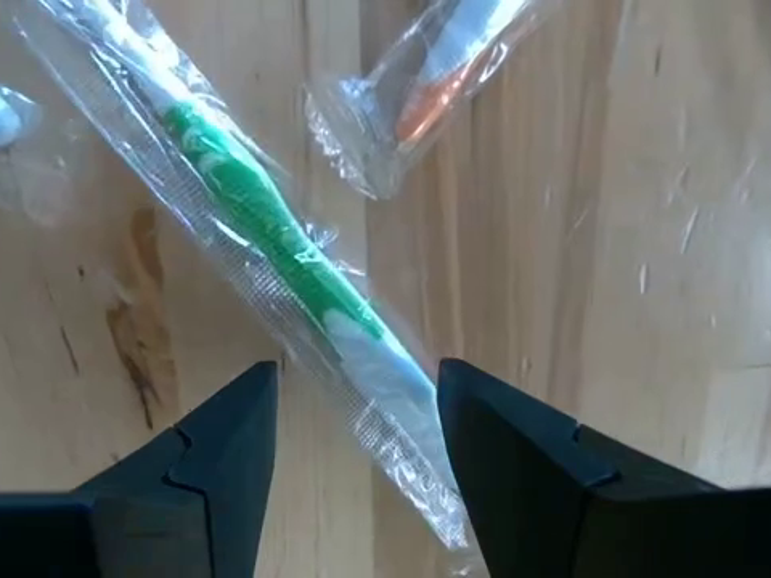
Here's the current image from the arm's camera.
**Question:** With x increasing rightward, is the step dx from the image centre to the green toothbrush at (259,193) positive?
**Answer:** no

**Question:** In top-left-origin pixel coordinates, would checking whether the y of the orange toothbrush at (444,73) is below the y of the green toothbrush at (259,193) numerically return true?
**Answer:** yes

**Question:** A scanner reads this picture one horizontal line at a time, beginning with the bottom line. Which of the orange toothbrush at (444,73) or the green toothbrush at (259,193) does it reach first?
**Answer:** the green toothbrush

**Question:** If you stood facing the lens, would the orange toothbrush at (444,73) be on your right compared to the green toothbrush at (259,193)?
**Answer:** no

